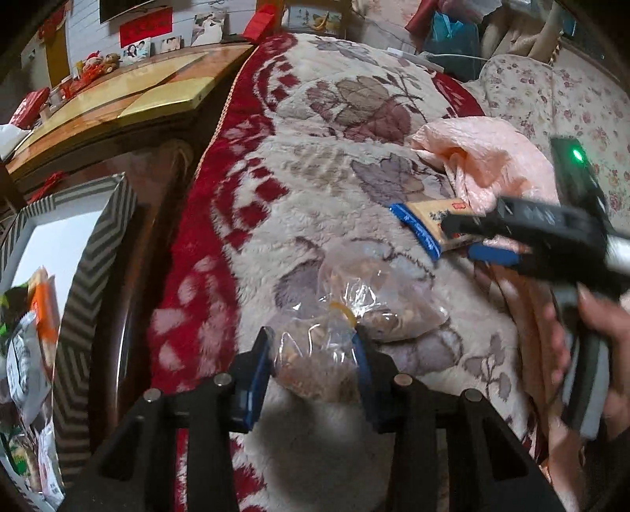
what's the real distance point column 499, row 298 to point column 368, row 310
Give it in cm. Return JSON.
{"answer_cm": 19.0}

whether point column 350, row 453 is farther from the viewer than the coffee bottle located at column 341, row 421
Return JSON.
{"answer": null}

Would you say point column 135, row 400 sits under 8.5 cm away from the camera? Return JSON.
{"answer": false}

